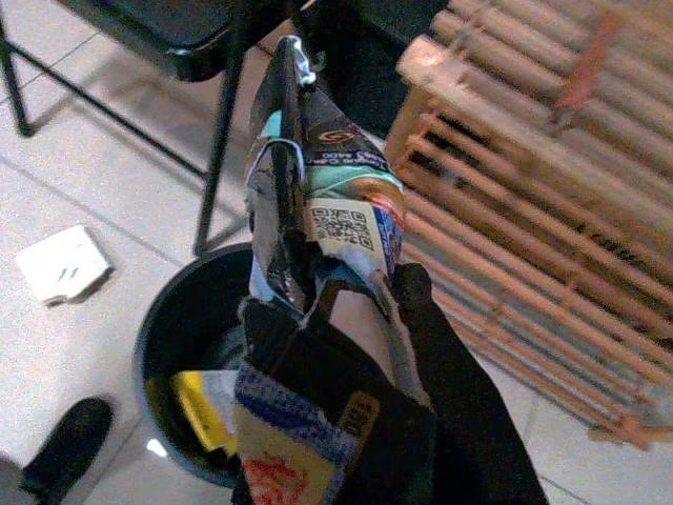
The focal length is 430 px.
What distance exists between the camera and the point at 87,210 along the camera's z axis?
2.385 ft

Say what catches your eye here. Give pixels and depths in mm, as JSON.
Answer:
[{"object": "wrapper", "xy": [315, 200], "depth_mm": 89}]

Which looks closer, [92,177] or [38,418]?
[38,418]

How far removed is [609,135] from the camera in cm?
37.5

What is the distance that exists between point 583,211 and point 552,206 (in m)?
0.037

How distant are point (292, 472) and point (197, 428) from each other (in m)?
0.454

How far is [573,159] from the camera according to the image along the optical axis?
336mm

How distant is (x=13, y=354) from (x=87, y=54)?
1.971 ft

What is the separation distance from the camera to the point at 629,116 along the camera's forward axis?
394 mm

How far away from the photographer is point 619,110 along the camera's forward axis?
1.300ft

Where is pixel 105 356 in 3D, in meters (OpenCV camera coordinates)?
(-0.349, 0.161, 0.640)

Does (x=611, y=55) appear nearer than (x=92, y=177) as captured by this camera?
Yes

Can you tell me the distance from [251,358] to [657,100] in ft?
1.600

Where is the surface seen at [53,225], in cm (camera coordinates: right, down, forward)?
(-47.4, -4.0, 70.7)

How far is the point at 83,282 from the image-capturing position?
0.654 m

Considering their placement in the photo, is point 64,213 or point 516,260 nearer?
point 516,260

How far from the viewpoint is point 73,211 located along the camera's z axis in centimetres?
72.2

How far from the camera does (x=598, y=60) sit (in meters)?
0.374
